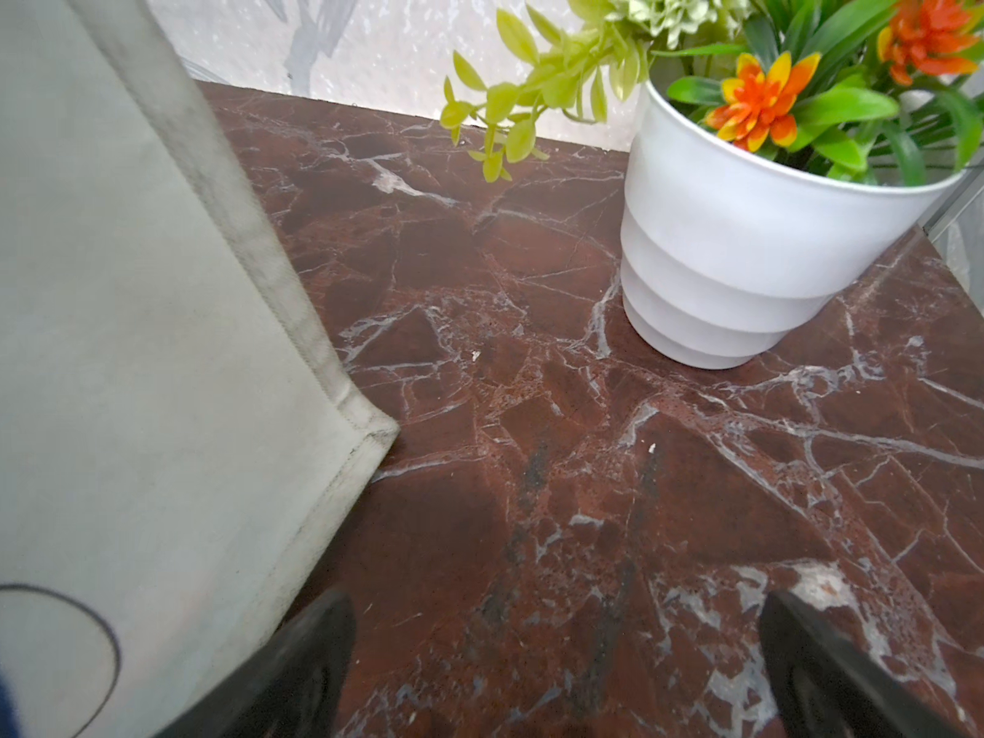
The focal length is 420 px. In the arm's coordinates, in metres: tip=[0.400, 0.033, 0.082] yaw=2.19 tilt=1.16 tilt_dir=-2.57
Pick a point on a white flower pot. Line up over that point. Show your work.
White flower pot: pixel (746, 237)
Going straight down, the gripper lands at: (534, 657)
Gap right in the image ~ 0.069 m
Gap up in the image ~ 0.116 m
Image right, in the arm's axes = (cos(yaw), sin(yaw)) = (cos(2.19), sin(2.19)) = (-0.580, 0.814)
Image up, in the arm's axes = (-sin(yaw), cos(yaw)) = (-0.814, -0.580)
Move = gap right * image right + gap up * image up = 0.069 * (-0.580, 0.814) + 0.116 * (-0.814, -0.580) = (-0.134, -0.011) m
New position = tip + move = (0.400, 0.033) + (-0.134, -0.011) = (0.266, 0.022) m
Distance to move = sqrt((-0.134)**2 + (-0.011)**2) = 0.134 m
Lined up to begin with (within 0.02 m)? 0.134 >= 0.02, so no
